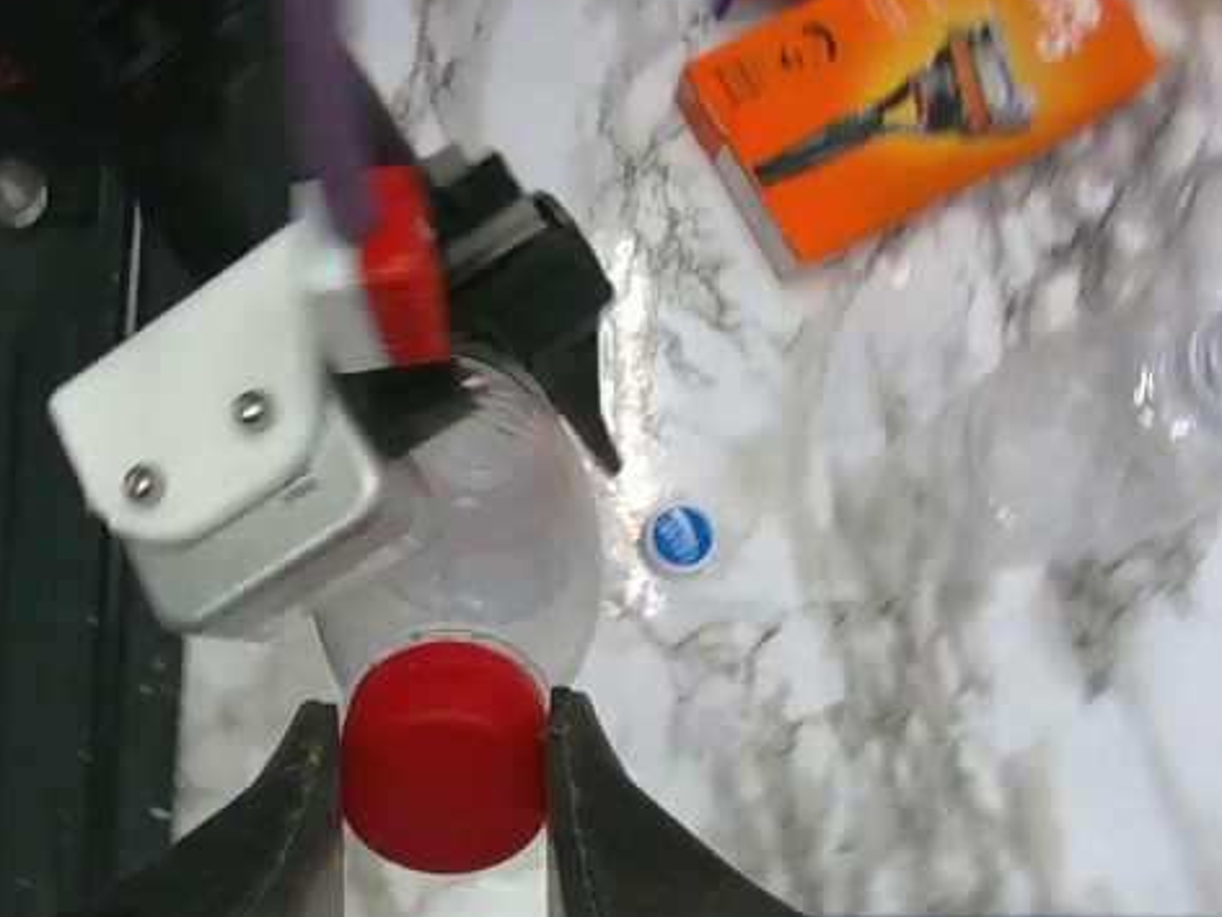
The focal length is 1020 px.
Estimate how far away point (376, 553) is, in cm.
15.4
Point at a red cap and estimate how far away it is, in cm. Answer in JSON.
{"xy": [444, 734], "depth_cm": 12.5}
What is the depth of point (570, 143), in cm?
44.3
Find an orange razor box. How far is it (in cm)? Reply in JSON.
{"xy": [933, 73], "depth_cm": 42.1}
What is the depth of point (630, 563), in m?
0.425
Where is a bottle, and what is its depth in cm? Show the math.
Pixel: (1117, 431)
Edge pixels: (1048, 340), (1138, 543)
Span in the image = sqrt((1138 - 1048)^2 + (543 - 340)^2) = 222 px
True span: about 6.1 cm
Distance = focal length * true span / span in the image = 1020 * 6.1 / 222 = 28.0 cm
